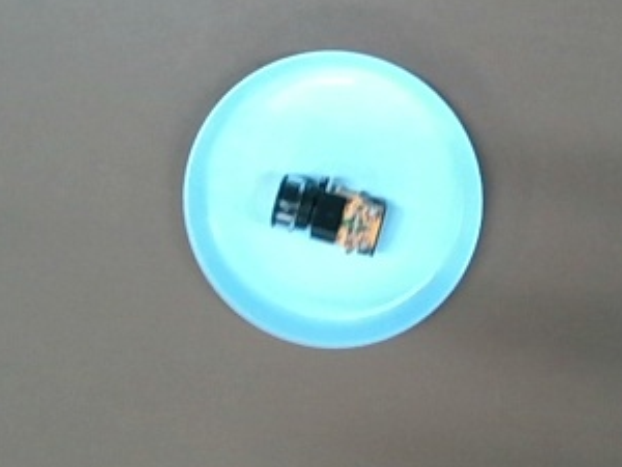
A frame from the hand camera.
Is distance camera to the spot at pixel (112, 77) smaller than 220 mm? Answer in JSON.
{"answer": false}
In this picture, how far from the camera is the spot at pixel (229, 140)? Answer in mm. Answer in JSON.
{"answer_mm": 513}
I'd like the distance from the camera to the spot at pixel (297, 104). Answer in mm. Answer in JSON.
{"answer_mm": 504}
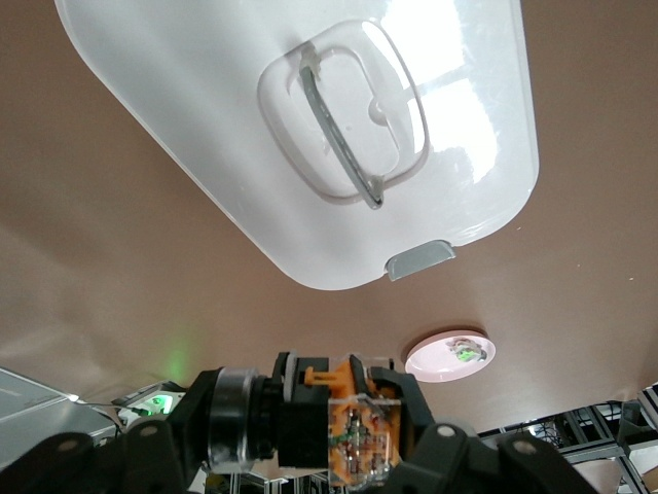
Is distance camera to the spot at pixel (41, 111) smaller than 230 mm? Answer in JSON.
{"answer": false}
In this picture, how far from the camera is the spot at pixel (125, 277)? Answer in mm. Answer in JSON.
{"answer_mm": 570}
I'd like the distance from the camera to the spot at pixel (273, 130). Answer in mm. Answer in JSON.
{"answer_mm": 268}
